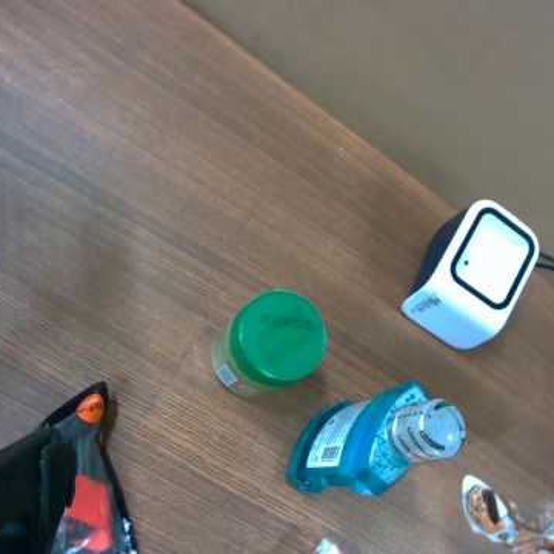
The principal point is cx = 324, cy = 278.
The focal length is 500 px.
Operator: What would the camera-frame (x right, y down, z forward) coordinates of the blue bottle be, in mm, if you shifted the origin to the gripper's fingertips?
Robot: (30, 61, 202)
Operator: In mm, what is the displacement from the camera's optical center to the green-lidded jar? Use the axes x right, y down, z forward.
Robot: (-37, 48, 341)
